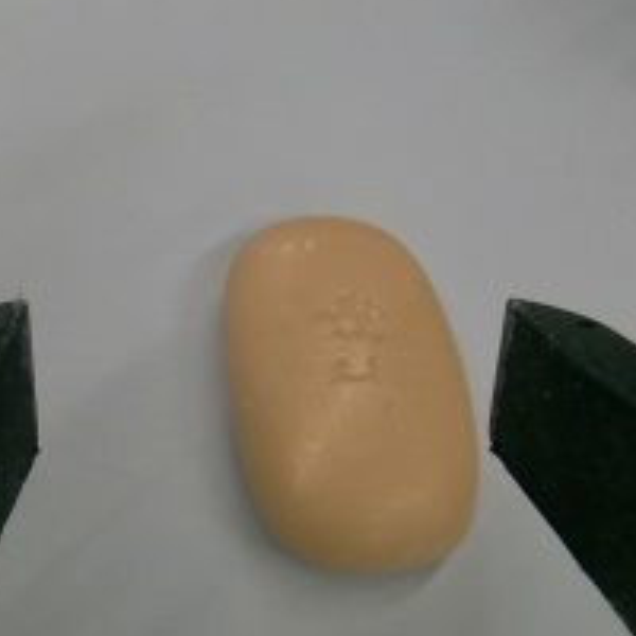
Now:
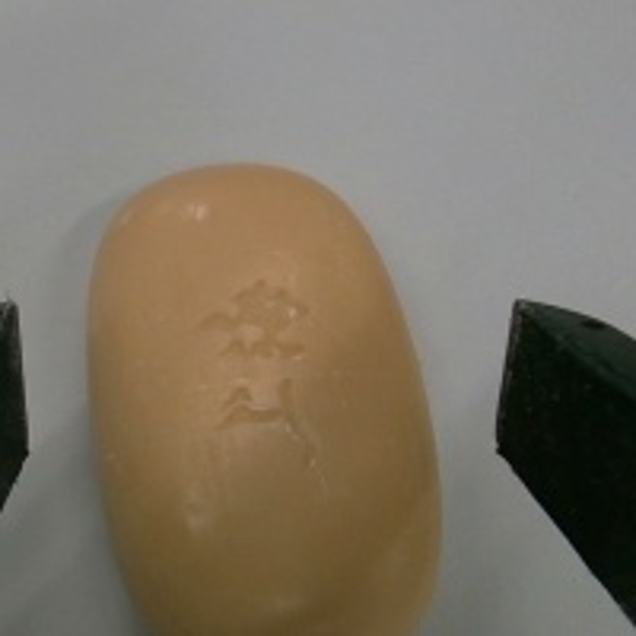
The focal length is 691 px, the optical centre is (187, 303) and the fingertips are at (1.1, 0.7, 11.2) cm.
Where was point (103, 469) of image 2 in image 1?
[238, 410]
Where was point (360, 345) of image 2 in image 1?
[422, 337]
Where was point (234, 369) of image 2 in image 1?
[337, 347]
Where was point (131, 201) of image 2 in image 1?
[257, 236]
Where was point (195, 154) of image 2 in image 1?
[291, 212]
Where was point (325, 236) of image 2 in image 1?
[396, 266]
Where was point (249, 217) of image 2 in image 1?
[343, 250]
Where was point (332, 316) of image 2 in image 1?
[402, 317]
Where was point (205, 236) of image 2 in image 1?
[312, 261]
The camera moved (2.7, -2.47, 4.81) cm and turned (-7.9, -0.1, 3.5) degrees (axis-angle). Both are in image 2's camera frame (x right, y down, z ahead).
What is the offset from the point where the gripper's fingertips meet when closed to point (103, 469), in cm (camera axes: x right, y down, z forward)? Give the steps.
Same point in image 1: (238, 410)
Lens distortion: small
Corrected for the turn = (238, 410) rotated by (7.9, 0.1, -3.5) degrees = (242, 311)
Disparity in y = 311 − 469 = -158 px
Pixels from centre = 311 − 303 = 8 px
Depth = (focal length × move down − pixels from centre × move ahead) ÷ disparity = (691 × (-2.47) − 8 × 4.81) ÷ (-158) = (-1706.77 − 38.48) ÷ (-158) = -1745.25 ÷ (-158) = 11.0 cm
Right of the camera = (x − centre x) × depth ÷ focal length = (103 − 187) × 11.0 ÷ 691 = -1.3 cm
Down from the camera = (y − centre y) × depth ÷ focal length = (469 − 303) × 11.0 ÷ 691 = 2.6 cm
Offset = (right, down, depth) − fingertips = (-1.3, 2.6, 11.0) − (1.1, 0.7, 11.2) = (-2.4, 1.9, -0.2) cm
Is that point where the fingertips would close? no
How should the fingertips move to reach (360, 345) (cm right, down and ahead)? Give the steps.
Same point in image 1: (422, 337)
Lens distortion: small
Corrected for the turn = (422, 337) rotated by (7.9, 0.1, -3.5) degrees = (423, 227)
Disparity in y = 227 − 345 = -118 px
Pixels from centre = 227 − 303 = -76 px
Depth = (focal length × move down − pixels from centre × move ahead) ÷ disparity = (691 × (-2.47) − (-76) × 4.81) ÷ (-118) = (-1706.77 − (-365.56)) ÷ (-118) = -1341.21 ÷ (-118) = 11.4 cm
Right of the camera = (x − centre x) × depth ÷ focal length = (360 − 187) × 11.4 ÷ 691 = 2.9 cm
Down from the camera = (y − centre y) × depth ÷ focal length = (345 − 303) × 11.4 ÷ 691 = 0.7 cm
Offset = (right, down, depth) − fingertips = (2.9, 0.7, 11.4) − (1.1, 0.7, 11.2) = (1.8, 0.0, 0.2) cm
Is that point where the fingertips would close? yes
